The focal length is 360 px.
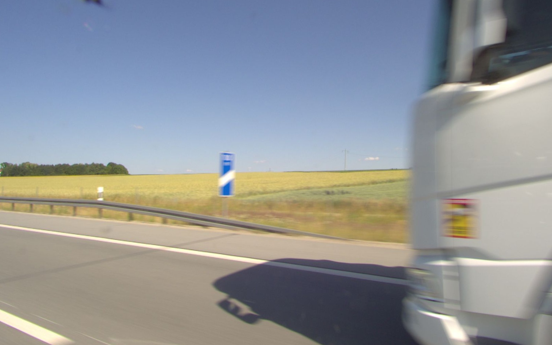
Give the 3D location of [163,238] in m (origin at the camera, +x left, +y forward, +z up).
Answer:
(2.95, 9.49, -1.68)

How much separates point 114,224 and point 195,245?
5748 mm

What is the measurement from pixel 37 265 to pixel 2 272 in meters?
0.51

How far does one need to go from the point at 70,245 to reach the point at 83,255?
1.42 metres

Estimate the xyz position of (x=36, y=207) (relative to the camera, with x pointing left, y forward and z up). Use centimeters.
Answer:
(1398, 2123, -198)

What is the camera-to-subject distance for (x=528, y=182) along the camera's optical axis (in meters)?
2.22

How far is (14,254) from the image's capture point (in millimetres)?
7575

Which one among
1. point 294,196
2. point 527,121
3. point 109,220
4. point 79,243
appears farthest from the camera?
point 294,196

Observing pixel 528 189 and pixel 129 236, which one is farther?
pixel 129 236

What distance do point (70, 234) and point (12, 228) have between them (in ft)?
9.45

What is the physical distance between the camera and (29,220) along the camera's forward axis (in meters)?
14.2

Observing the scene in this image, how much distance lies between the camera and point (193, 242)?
902 cm

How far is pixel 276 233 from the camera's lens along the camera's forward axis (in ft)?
33.4

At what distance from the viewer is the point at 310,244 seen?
27.8 feet

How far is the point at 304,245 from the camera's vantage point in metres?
8.38

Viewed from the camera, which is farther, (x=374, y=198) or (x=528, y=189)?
(x=374, y=198)

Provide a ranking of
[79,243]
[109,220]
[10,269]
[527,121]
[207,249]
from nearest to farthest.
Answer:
[527,121] → [10,269] → [207,249] → [79,243] → [109,220]

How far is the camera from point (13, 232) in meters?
10.7

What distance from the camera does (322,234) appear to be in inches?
445

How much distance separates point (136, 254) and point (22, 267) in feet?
6.25

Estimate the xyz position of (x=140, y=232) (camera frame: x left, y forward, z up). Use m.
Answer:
(3.98, 10.58, -1.71)

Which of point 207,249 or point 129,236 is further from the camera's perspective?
point 129,236

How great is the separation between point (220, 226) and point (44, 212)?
1184 centimetres
